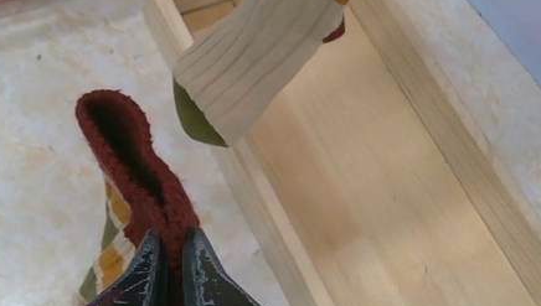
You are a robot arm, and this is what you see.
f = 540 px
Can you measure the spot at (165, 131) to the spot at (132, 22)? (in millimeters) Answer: About 125 millimeters, straight-line.
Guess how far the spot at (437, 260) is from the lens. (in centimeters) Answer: Its depth is about 53.2 centimeters.
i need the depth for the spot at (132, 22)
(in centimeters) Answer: The spot at (132, 22) sits about 53.8 centimeters away.
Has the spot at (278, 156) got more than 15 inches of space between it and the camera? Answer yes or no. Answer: Yes.
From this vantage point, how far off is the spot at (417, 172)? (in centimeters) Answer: About 56.3 centimeters.
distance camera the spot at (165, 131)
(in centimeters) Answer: Roughly 50.4 centimeters from the viewpoint.
